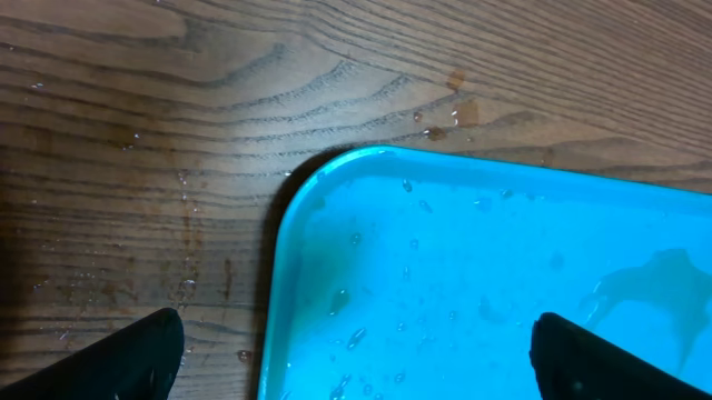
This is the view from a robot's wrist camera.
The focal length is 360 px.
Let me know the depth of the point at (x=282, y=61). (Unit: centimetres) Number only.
16.1
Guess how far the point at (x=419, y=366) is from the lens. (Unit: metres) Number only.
0.205
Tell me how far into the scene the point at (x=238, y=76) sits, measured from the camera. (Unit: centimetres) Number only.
15.6
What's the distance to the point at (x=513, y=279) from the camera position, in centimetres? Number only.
22.0
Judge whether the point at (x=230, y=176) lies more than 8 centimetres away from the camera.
Yes
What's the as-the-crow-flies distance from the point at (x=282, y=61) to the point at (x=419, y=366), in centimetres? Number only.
17.7
